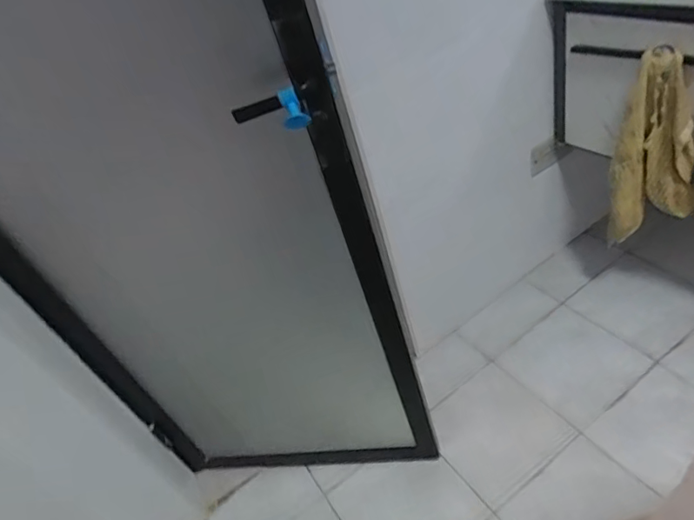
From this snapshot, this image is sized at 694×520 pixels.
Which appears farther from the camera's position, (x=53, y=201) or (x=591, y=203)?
(x=591, y=203)

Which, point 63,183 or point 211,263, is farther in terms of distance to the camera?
point 211,263

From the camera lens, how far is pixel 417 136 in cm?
120.1

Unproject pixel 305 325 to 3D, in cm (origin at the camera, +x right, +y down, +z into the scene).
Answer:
(-10.0, 15.9, 120.1)

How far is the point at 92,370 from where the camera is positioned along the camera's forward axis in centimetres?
106.7

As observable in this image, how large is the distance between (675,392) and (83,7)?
4.814 ft

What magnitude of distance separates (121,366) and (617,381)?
4.074 ft

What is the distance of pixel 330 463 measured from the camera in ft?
4.319

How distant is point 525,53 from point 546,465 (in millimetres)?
1017

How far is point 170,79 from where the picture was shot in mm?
657

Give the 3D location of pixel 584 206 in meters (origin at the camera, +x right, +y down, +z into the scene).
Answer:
(0.798, -0.180, 1.668)

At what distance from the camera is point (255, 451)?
1301 mm

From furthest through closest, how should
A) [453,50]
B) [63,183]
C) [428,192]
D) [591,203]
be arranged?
[591,203]
[428,192]
[453,50]
[63,183]

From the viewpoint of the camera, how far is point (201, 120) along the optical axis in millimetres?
782

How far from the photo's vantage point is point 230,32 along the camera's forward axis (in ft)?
1.863

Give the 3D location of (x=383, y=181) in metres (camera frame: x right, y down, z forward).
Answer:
(0.090, -0.197, 1.241)

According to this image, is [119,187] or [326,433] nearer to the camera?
[119,187]

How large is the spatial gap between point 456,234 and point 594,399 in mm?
583

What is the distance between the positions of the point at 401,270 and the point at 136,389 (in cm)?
78.4

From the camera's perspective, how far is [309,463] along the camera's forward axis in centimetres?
132.7

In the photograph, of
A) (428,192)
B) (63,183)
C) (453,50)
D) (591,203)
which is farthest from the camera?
(591,203)

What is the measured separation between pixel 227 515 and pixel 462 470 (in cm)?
61.8

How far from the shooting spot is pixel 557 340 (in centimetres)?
144.0
